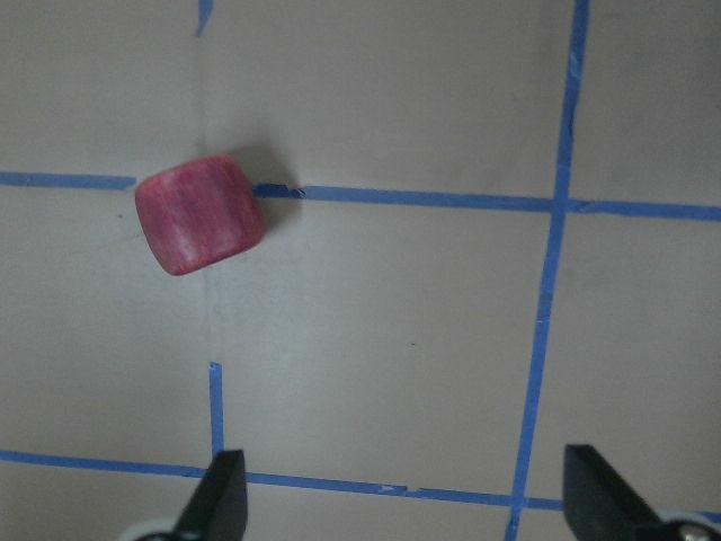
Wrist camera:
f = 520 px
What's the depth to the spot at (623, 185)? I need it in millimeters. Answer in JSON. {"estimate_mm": 352}
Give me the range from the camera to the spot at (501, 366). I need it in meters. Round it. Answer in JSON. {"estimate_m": 0.39}
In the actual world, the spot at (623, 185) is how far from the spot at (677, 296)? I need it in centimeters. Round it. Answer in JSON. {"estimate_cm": 9}
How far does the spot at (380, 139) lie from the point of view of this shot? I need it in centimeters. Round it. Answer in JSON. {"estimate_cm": 36}
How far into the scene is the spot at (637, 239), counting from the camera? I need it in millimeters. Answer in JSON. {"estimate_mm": 361}
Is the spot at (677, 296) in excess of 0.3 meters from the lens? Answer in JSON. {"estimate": true}
